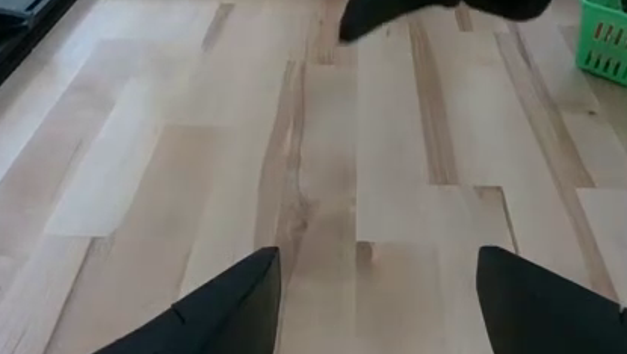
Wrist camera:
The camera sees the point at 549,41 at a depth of 40 centimeters.
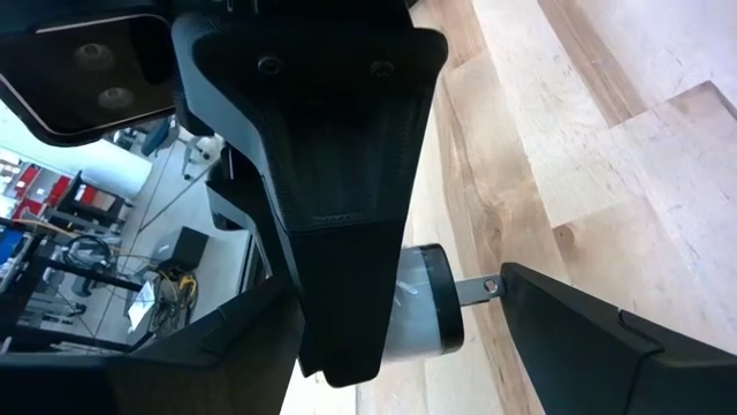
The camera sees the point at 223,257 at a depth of 269 centimeters.
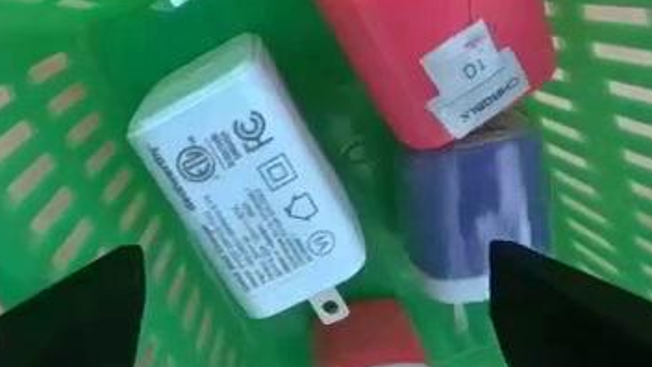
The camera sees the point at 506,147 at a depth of 12 centimeters.
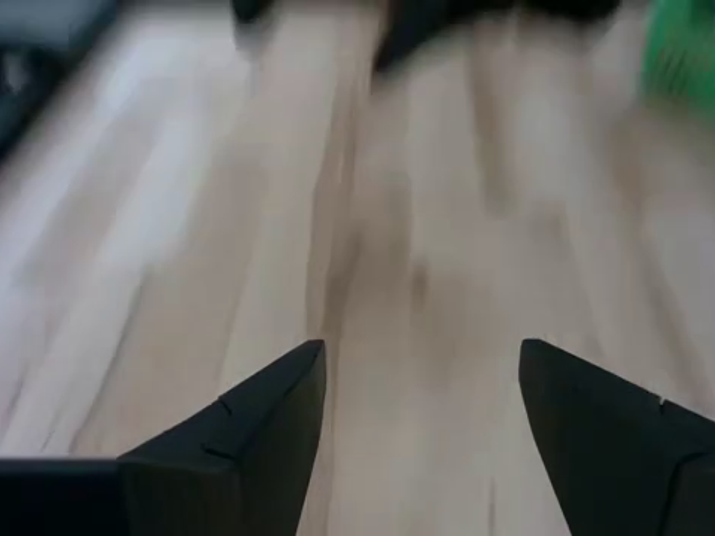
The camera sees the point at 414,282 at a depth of 25 centimeters.
